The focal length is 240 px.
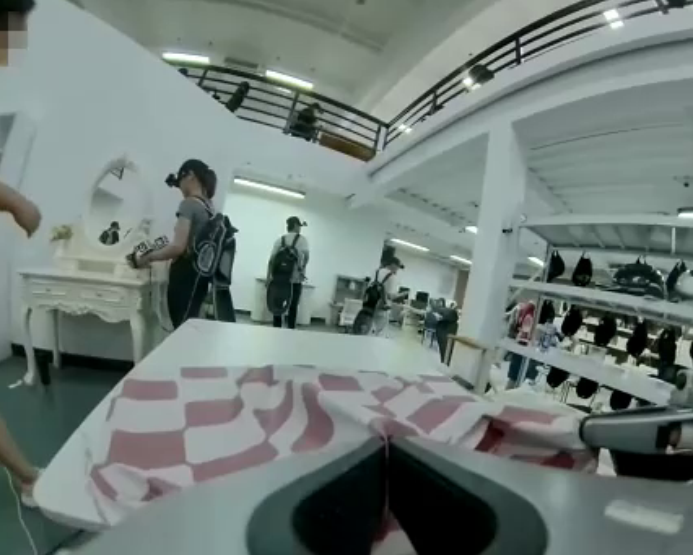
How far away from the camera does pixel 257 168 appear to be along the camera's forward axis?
3.865 metres

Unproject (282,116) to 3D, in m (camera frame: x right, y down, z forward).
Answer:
(-1.016, -2.490, 3.554)

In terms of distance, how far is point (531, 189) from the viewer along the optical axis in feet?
8.160

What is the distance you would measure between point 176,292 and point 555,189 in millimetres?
3972

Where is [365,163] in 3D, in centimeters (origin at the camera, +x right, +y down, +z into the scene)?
(26.4, -180.5, 380.1)

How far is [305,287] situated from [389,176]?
2.293m

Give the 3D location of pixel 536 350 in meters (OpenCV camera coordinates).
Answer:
(1.163, 0.418, 1.201)

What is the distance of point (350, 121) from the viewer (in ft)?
12.583

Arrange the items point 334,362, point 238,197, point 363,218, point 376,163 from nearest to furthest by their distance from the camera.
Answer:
point 334,362
point 376,163
point 238,197
point 363,218

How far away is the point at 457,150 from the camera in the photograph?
2159 mm

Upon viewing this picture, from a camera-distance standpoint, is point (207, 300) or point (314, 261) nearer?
point (207, 300)

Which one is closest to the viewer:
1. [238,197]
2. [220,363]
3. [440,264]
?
[220,363]

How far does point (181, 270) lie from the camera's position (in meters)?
1.305

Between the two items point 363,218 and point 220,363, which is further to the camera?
point 363,218

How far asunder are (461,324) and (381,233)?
3.916m

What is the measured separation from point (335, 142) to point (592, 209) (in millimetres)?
4039

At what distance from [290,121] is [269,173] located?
3.011 feet

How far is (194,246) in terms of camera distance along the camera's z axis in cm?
131.1

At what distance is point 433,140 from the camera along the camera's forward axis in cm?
241.2

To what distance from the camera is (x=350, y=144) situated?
4078mm

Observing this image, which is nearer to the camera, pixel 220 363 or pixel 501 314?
pixel 220 363

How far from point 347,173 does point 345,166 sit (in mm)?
108

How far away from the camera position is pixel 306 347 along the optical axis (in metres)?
0.666
